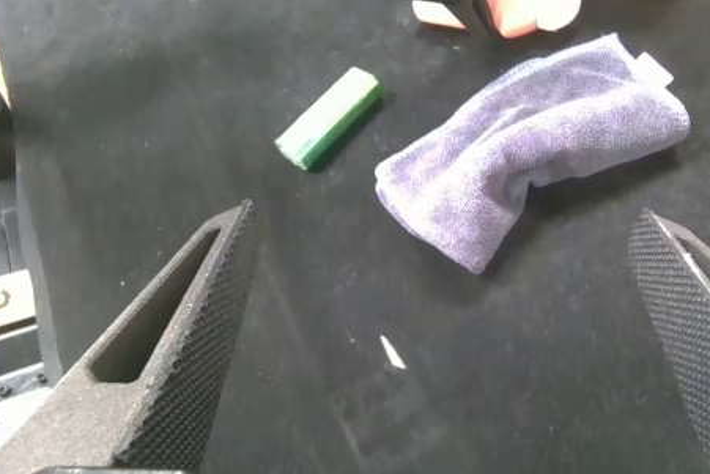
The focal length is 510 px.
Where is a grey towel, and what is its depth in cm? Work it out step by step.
Position in the image: (575, 115)
Endpoints: (407, 228), (643, 73)
Size in the image = √((643 - 407)² + (228 - 73)²) = 282 px
Real size ≈ 16.3 cm
Depth = focal length · real size / size in the image = 510 · 16.3 / 282 = 29.5 cm
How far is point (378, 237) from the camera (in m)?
0.319
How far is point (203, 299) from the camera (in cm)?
9.5
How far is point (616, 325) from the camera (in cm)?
25.9
